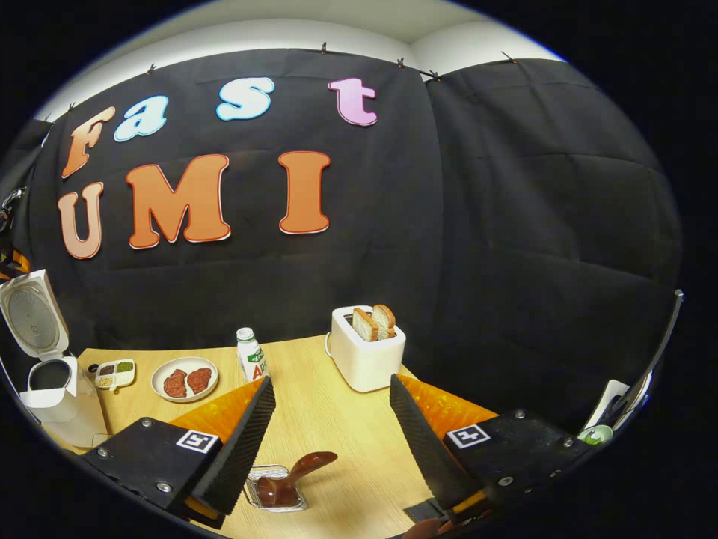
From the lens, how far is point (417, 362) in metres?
1.007

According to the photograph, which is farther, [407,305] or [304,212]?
[407,305]

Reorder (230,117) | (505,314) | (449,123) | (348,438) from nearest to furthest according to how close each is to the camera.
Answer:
(348,438), (230,117), (505,314), (449,123)

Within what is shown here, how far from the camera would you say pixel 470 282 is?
0.843 meters

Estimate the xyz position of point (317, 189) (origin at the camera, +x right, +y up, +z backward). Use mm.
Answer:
(-132, 302, -750)

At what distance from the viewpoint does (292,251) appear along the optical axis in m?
0.753

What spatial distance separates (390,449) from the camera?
30.8 centimetres

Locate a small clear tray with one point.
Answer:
[277, 490]

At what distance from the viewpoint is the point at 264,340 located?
0.761m

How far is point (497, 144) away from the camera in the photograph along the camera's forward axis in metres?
0.684

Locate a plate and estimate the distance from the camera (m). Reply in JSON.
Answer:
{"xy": [185, 378], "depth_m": 0.443}

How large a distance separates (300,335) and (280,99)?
3.219ft

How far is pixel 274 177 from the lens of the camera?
0.670 meters

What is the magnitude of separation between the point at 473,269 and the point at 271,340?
0.795 m

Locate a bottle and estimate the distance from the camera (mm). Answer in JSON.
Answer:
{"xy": [251, 355], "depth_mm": 423}

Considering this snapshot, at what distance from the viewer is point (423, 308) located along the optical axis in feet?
3.265

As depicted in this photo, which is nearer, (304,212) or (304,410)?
(304,410)

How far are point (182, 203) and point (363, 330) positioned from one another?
2.152 ft

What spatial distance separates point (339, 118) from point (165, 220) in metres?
0.731

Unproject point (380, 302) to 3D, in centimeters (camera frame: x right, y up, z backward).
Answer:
(8.6, -14.5, -93.8)

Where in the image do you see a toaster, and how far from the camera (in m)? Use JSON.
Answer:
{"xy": [364, 352], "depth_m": 0.447}
